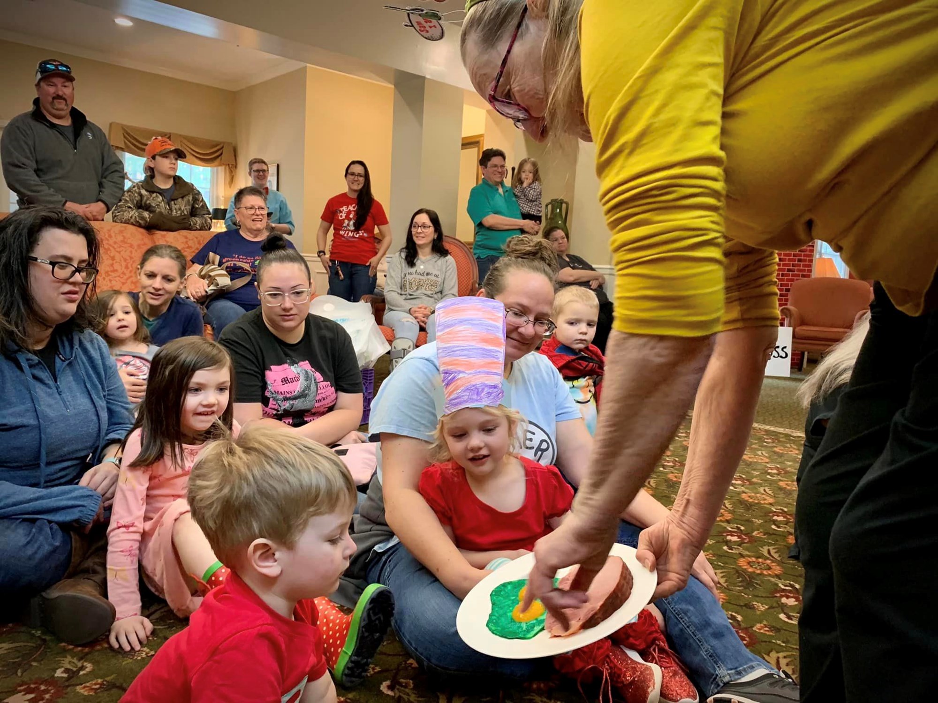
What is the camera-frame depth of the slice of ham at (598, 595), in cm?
94.5
